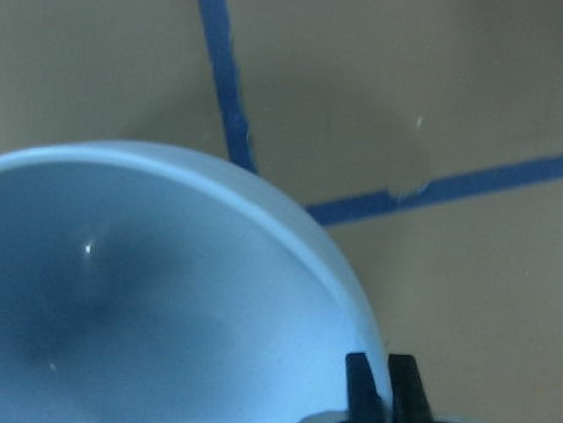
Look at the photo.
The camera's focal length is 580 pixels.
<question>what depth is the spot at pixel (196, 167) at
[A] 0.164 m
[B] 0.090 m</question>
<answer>A</answer>
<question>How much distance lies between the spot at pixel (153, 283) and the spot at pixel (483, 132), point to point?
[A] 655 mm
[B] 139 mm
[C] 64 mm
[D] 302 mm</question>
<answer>B</answer>
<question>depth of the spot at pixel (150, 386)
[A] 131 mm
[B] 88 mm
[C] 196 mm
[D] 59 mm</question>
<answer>C</answer>
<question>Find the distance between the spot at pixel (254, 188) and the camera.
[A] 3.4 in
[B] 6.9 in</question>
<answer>B</answer>
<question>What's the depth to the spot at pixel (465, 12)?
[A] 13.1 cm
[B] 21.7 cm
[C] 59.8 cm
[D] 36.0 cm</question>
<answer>B</answer>
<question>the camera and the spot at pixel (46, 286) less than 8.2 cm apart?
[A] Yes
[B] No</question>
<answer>B</answer>
